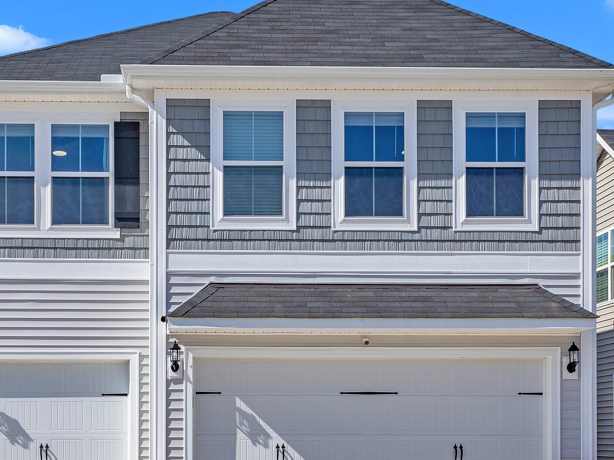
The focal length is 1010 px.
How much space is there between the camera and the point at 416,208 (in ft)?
41.8

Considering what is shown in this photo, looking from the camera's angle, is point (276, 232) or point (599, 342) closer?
point (276, 232)

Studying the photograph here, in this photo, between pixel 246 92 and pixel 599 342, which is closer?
pixel 246 92

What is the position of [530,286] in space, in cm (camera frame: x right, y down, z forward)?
(274, 70, 1286)

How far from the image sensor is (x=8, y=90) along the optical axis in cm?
1230

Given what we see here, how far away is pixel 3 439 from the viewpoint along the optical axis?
40.4 feet

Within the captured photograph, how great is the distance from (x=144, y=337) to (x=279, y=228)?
2174 millimetres

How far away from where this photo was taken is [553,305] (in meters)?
12.3

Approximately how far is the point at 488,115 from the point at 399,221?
1730 millimetres

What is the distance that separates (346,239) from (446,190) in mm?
1377

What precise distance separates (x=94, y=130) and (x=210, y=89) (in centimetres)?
162

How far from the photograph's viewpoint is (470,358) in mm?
12662

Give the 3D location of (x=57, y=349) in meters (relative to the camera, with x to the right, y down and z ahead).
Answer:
(-3.11, 1.50, 12.41)

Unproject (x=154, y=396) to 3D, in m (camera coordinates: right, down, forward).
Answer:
(-1.85, 2.03, 12.20)

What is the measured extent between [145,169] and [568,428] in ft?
20.1

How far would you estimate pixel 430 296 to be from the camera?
12420 mm

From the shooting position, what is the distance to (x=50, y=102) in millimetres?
12559

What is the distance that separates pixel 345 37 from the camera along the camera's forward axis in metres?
13.2

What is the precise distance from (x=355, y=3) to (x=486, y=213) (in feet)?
11.4

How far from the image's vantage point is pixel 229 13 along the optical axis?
666 inches
